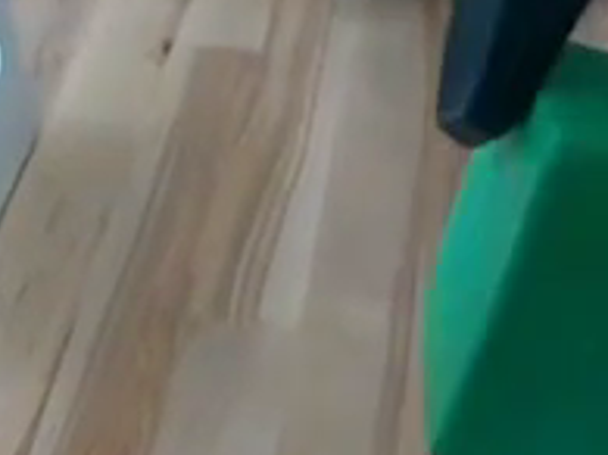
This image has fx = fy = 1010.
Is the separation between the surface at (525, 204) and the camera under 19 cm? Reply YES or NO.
YES.
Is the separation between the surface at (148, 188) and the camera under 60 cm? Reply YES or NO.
YES.
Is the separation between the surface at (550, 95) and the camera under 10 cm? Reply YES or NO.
YES.
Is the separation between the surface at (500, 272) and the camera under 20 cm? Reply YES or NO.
YES.
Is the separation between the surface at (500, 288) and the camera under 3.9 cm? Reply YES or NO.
NO.
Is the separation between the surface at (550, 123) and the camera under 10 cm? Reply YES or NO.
YES.
